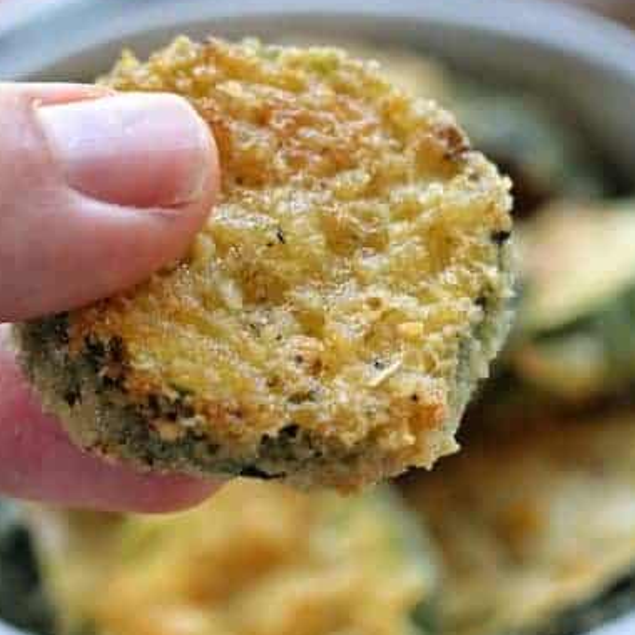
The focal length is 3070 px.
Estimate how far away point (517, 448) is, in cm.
35.7
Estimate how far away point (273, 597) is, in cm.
33.7
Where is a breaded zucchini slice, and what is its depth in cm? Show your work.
Location: (298, 283)
Edges: (144, 463), (441, 112)
Size in pixels = sqrt((441 - 144)^2 + (463 - 112)^2) = 460 px
Real size ≈ 4.0 cm
Depth = focal length * real size / size in pixels = 3070 * 4.0 / 460 = 26.7 cm
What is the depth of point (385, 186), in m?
0.278
